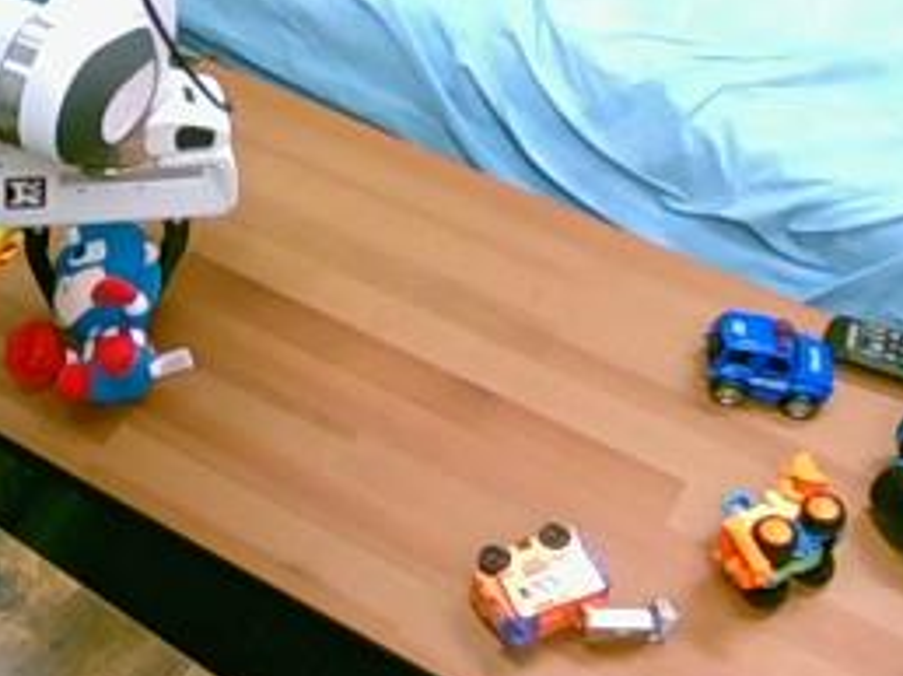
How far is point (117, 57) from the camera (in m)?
0.886
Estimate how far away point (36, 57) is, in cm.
87.2
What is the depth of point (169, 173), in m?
1.066
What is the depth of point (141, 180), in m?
1.063
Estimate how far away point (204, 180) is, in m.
1.075
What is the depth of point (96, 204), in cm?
107.1
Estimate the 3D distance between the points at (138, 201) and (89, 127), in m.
0.203
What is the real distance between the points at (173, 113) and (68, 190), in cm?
11.0
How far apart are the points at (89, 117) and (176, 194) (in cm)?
21.3
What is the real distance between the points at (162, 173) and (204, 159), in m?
0.034
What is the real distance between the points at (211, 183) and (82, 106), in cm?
22.6
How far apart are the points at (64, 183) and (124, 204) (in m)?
0.052
